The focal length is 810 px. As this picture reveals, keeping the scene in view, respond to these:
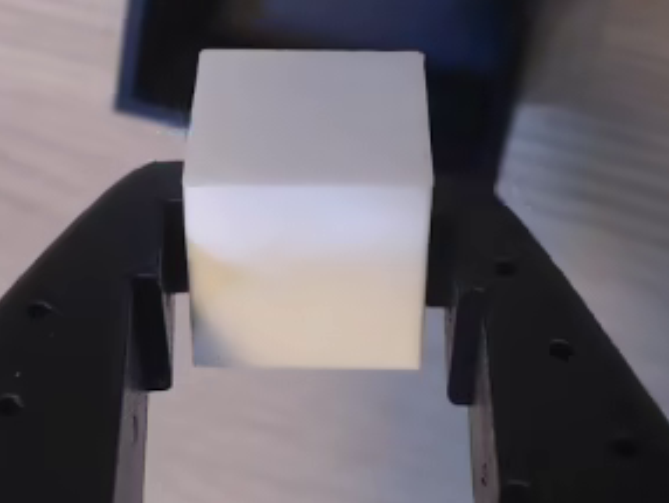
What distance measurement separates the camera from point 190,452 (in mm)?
240

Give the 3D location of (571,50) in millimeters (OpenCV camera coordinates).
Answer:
(59, -50, 198)

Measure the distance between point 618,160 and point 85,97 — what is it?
0.436 ft

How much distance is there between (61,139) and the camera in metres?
0.196

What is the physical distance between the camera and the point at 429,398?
226 millimetres

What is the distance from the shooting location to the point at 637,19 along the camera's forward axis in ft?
0.629

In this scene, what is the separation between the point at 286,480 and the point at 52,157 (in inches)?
4.34

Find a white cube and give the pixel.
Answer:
[307,209]

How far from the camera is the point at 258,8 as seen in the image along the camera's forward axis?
18.7 centimetres

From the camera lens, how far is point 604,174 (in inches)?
8.13

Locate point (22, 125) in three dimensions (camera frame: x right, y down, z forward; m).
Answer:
(-0.078, -0.031, 0.197)

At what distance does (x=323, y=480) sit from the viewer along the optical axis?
0.235 meters

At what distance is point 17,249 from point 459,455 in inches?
5.01

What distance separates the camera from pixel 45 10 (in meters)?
0.189

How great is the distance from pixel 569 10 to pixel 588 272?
6.6 cm
